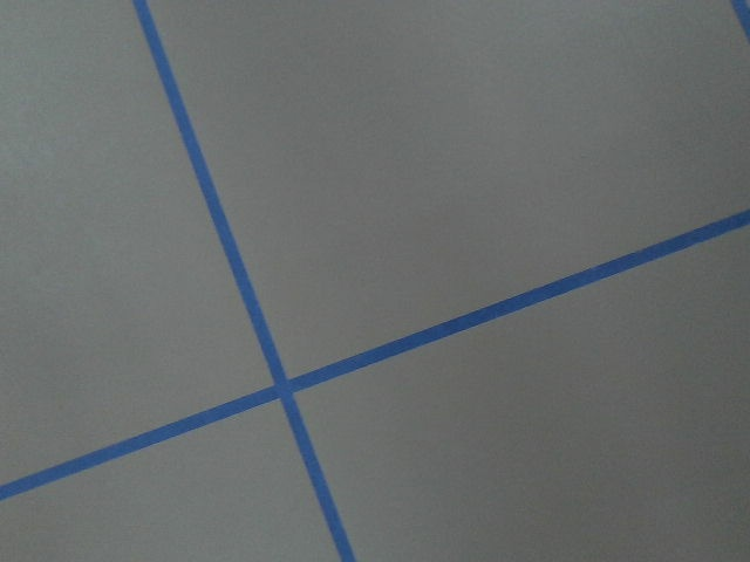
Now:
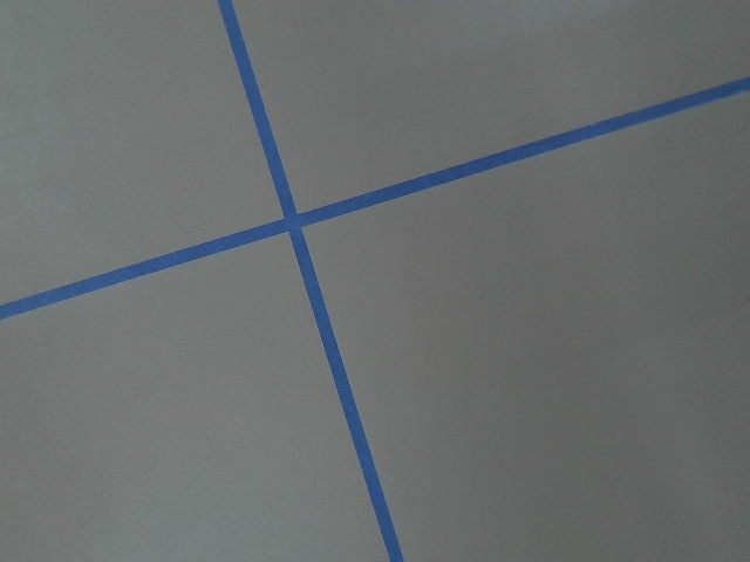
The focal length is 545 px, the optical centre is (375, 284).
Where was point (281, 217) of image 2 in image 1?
[271, 384]
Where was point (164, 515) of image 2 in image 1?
out of view
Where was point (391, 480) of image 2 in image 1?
out of view
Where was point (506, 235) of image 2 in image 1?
[508, 391]
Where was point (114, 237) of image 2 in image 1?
[106, 412]
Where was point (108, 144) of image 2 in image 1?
[97, 319]
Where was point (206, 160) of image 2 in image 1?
[194, 330]
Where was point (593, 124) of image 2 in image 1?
[594, 267]
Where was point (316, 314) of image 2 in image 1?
[313, 483]
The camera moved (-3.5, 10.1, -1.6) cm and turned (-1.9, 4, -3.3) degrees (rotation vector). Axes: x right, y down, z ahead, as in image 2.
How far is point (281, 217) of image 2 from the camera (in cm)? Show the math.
Same point in image 1: (271, 384)
Lens distortion: small
With the camera's turn undone = (271, 384) rotated by (1.9, -4, 3.3) degrees = (226, 360)
Disparity in y = 360 - 217 = 143 px
Pixels from centre = 360 - 284 = 76 px
Depth = (focal length × move down - pixels from centre × move ahead) / disparity = (545 × 10.1 - 76 × (-1.6)) / 143 = (5504.5 - (-121.6)) / 143 = 5626.1 / 143 = 39.3 cm
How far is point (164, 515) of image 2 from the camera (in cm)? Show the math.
Same point in image 1: out of view, so can't triangulate
Estimated depth ≈ 39.2 cm
